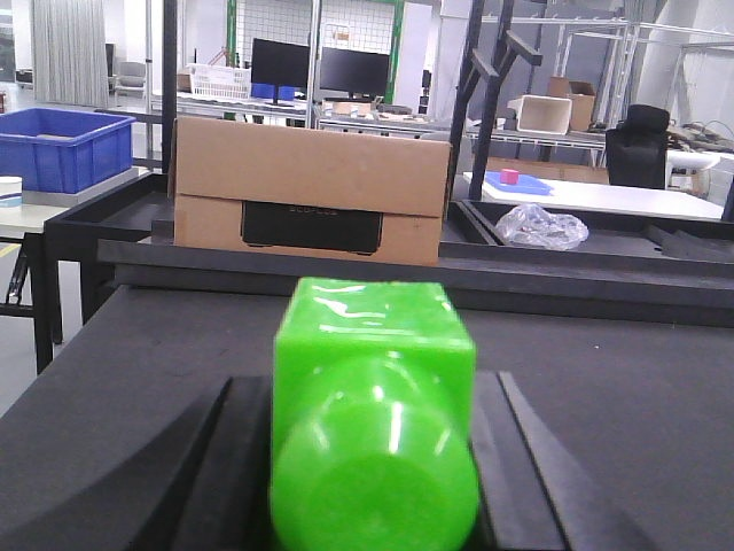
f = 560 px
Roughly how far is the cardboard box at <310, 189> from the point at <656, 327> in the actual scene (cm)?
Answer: Approximately 65.2 centimetres.
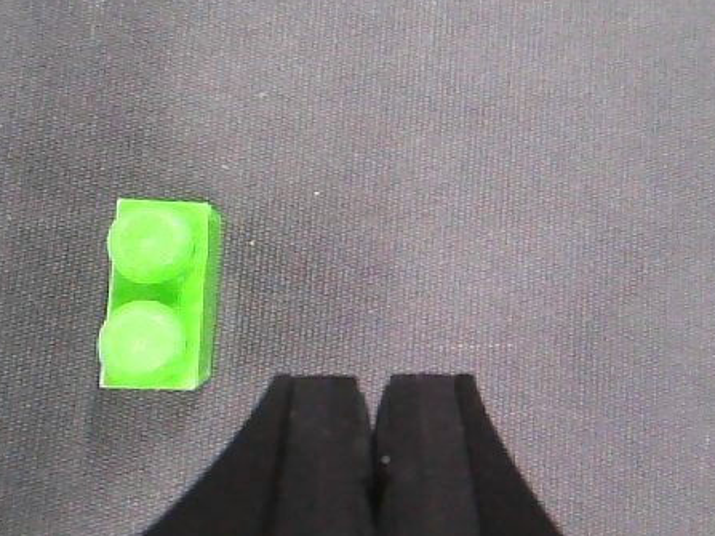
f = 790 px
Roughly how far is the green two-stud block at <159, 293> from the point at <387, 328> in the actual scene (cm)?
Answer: Approximately 8.6 centimetres.
